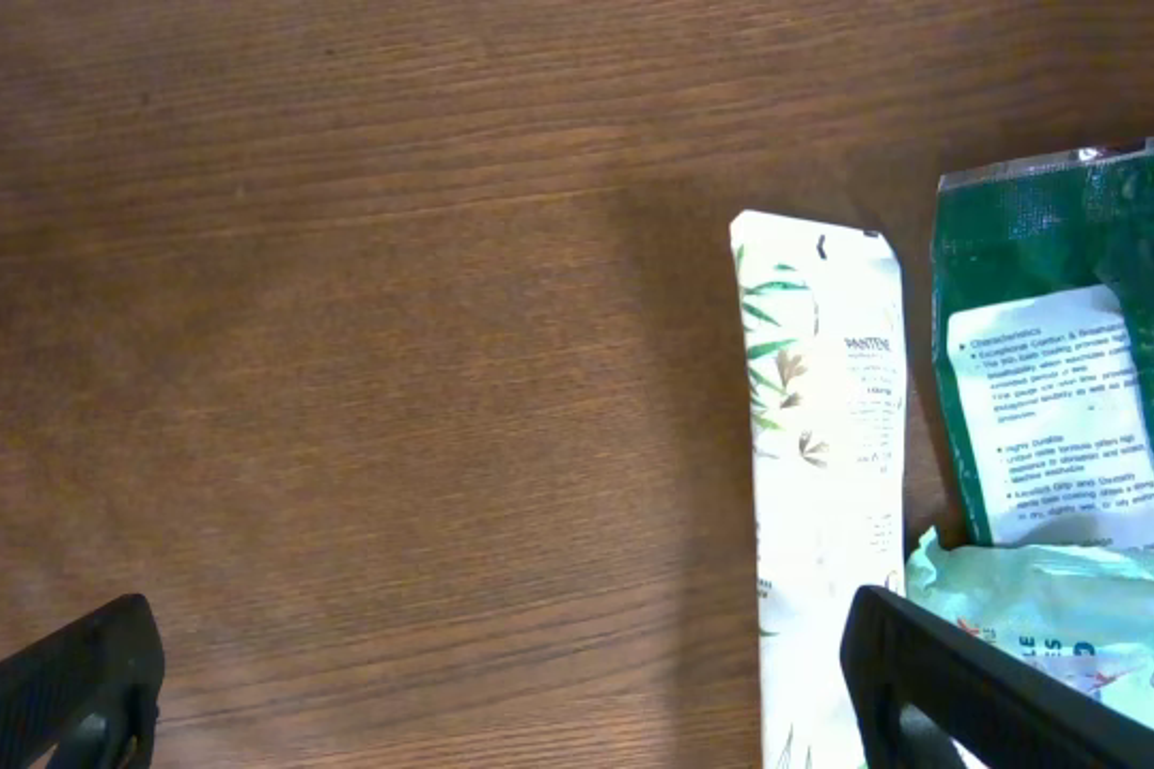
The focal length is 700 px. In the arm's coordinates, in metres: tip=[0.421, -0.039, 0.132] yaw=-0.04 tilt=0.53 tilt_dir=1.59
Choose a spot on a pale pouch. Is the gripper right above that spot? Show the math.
Pale pouch: pixel (819, 289)
Spot straight below the gripper: (517, 516)
Error right in the picture ≈ 0.086 m
Error up in the picture ≈ 0.070 m
Picture right, in the arm's axes = (cos(yaw), sin(yaw)) = (cos(-0.04), sin(-0.04)) = (0.999, -0.040)
Picture up, in the arm's axes = (-sin(yaw), cos(yaw)) = (0.040, 0.999)
Move = error right × picture right + error up × picture up = 0.086 × (0.999, -0.040) + 0.070 × (0.040, 0.999) = (0.089, 0.066) m
Target = tip + move = (0.421, -0.039) + (0.089, 0.066) = (0.510, 0.027) m
Length of the move = √(0.089² + 0.066²) = 0.111 m
Lined up (within 0.02 m)? 0.111 ≥ 0.02, so no
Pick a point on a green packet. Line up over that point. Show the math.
Green packet: pixel (1063, 225)
Spot straight below the gripper: (517, 516)
Error right in the picture ≈ 0.176 m
Error up in the picture ≈ 0.097 m
Picture right, in the arm's axes = (cos(yaw), sin(yaw)) = (cos(-0.04), sin(-0.04)) = (0.999, -0.040)
Picture up, in the arm's axes = (-sin(yaw), cos(yaw)) = (0.040, 0.999)
Move = error right × picture right + error up × picture up = 0.176 × (0.999, -0.040) + 0.097 × (0.040, 0.999) = (0.180, 0.090) m
Target = tip + move = (0.421, -0.039) + (0.180, 0.090) = (0.601, 0.051) m
Length of the move = √(0.180² + 0.090²) = 0.201 m
Lined up already (within 0.02 m)? 0.201 ≥ 0.02, so no
